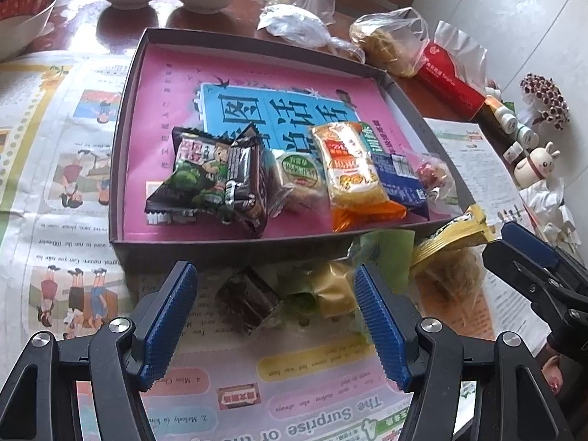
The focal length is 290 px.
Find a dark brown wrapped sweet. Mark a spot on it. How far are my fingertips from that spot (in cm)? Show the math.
Where the fingertips would meet: pixel (278, 267), depth ≈ 13.1 cm
Dark brown wrapped sweet: pixel (247, 298), depth ≈ 13.9 cm
Forward = object depth - fingertip depth = 13.9 - 13.1 = 0.8 cm
Right of the fingertips ≈ -1.6 cm
Down from the fingertips ≈ 1.9 cm
Total distance = sqrt(forward^2 + right^2 + down^2) = sqrt(0.8^2 + (-1.6)^2 + 1.9^2) = 2.6 cm
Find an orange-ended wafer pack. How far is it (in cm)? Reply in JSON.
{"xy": [351, 170], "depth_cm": 19.1}
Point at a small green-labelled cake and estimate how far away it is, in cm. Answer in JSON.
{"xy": [297, 175], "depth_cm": 18.7}
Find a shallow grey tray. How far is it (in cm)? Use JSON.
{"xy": [124, 130], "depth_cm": 16.9}
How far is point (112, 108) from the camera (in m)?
0.21
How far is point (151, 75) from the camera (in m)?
0.23
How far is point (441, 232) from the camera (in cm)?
19.6
